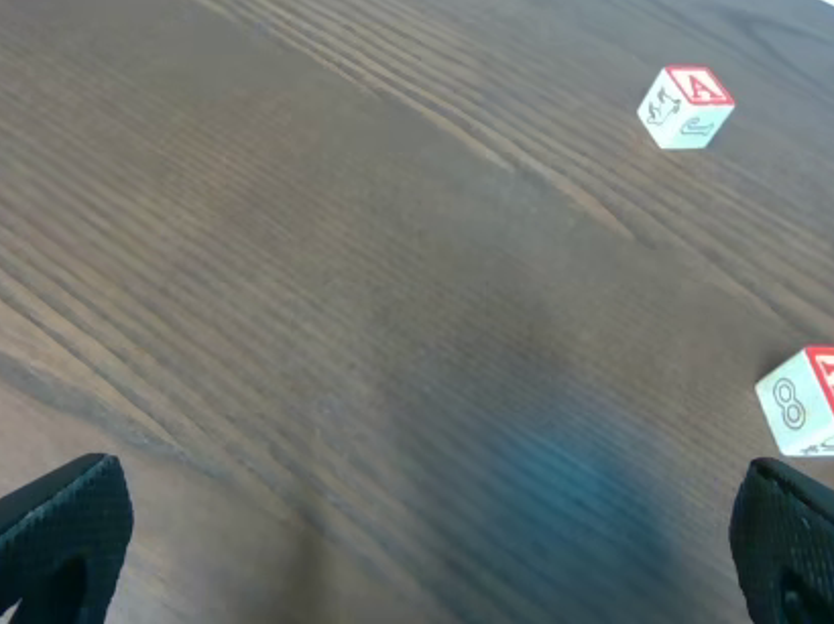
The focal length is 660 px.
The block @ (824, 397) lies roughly 0.196 meters from the fingertips.
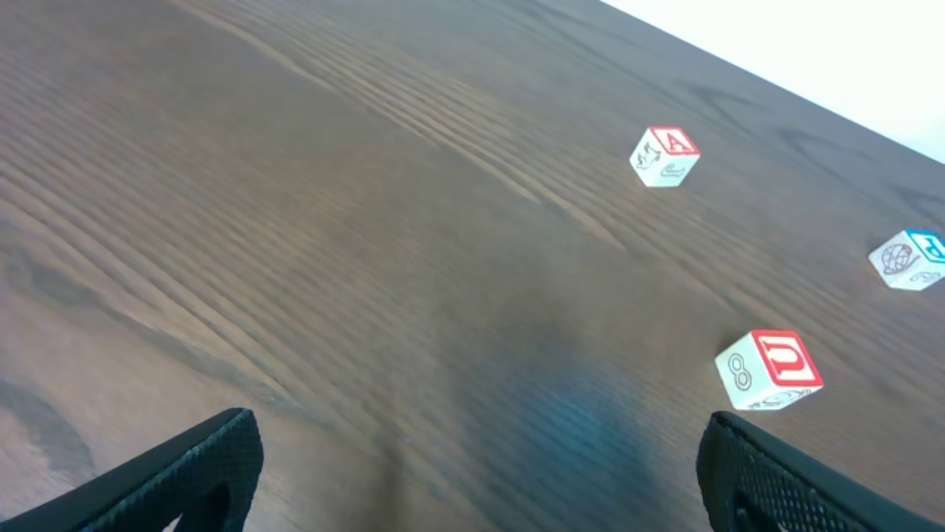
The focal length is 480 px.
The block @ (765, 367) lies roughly 0.196 meters from the fingertips.
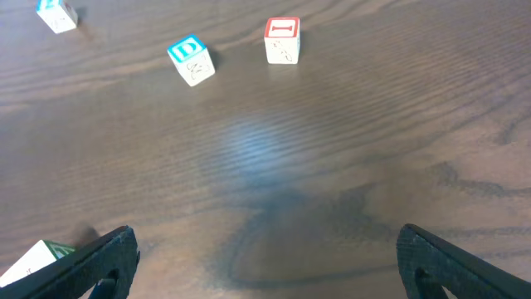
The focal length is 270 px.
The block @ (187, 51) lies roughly 0.210 meters from the fingertips.
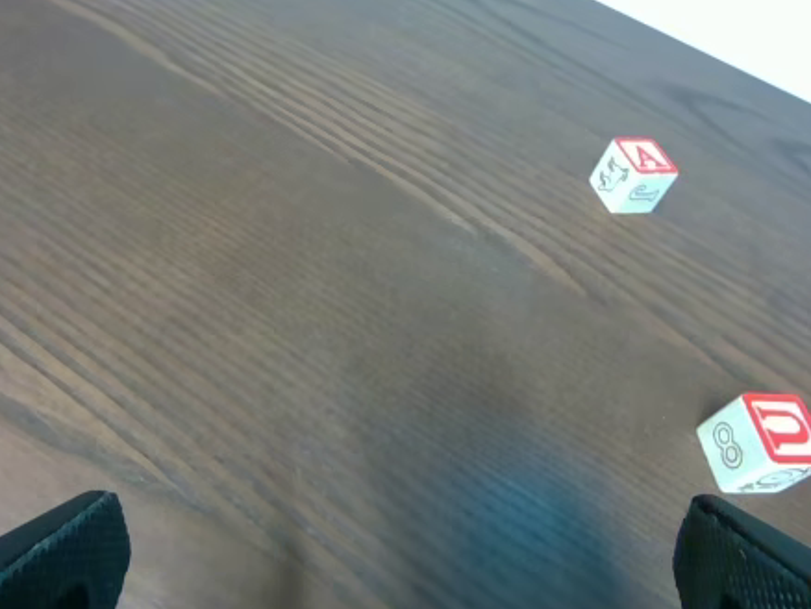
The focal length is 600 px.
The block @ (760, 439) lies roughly 0.196 meters from the fingertips.
